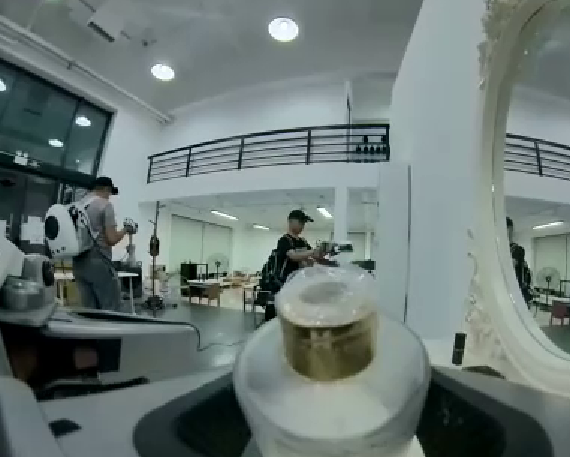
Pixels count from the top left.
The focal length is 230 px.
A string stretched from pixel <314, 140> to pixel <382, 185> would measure two hundred eighty-four centimetres.
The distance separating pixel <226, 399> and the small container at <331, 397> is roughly four centimetres.
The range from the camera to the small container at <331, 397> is six centimetres.
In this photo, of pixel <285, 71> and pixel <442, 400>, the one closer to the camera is pixel <442, 400>.
